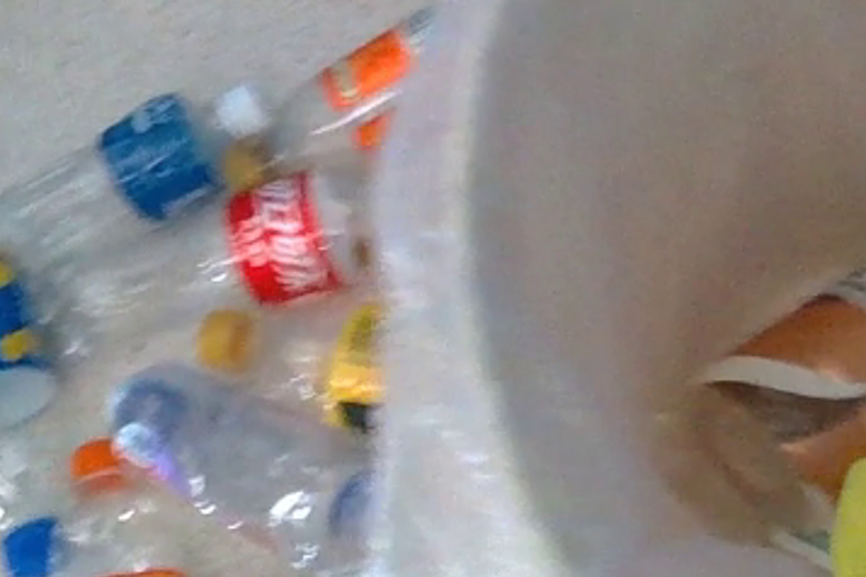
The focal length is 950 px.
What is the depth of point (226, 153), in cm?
51.9
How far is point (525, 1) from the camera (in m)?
0.183
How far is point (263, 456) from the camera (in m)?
0.394
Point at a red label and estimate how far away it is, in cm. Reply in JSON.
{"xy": [275, 224], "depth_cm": 45.7}
